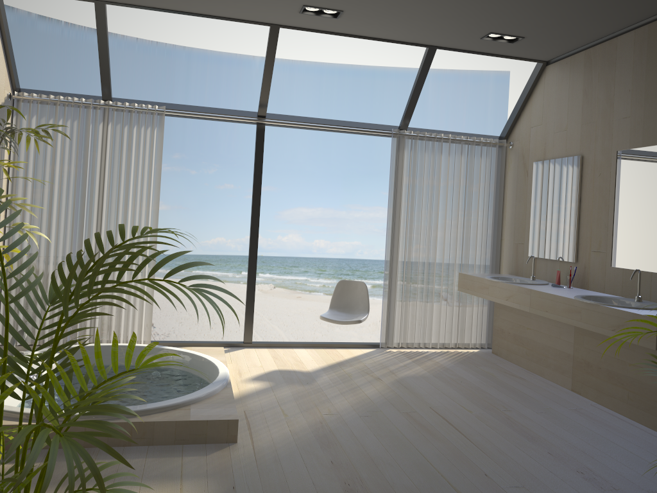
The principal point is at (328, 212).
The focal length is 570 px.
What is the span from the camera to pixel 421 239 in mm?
5491

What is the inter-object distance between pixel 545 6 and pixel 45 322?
4.54 m

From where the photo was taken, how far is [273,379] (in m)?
4.23

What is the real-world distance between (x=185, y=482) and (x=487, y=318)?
3.78 metres

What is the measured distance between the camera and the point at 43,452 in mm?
2753

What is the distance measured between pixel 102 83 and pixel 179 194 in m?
10.4

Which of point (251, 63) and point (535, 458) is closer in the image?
point (535, 458)

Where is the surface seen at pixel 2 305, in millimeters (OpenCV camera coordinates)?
(-2658, 763, 4636)

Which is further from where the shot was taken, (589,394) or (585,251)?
(585,251)

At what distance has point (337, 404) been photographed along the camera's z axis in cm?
374

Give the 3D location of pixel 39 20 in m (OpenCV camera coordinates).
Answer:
(-6.68, -4.42, 13.12)

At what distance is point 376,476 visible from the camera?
2.71 metres

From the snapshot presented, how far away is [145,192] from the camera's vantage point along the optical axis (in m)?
4.91

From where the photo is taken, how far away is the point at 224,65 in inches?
601

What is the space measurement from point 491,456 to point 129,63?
1374 cm

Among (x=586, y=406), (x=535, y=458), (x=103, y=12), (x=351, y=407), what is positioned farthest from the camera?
(x=103, y=12)

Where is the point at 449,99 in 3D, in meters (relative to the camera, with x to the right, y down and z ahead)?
(3.33, -3.10, 15.63)

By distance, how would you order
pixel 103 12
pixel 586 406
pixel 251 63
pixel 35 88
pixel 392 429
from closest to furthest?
pixel 392 429 < pixel 586 406 < pixel 103 12 < pixel 35 88 < pixel 251 63

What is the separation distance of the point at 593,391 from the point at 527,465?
4.88 ft

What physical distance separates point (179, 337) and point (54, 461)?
47.5 feet

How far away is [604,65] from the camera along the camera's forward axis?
4.43 meters

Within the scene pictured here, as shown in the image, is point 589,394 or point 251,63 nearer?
point 589,394

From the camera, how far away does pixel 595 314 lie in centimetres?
359
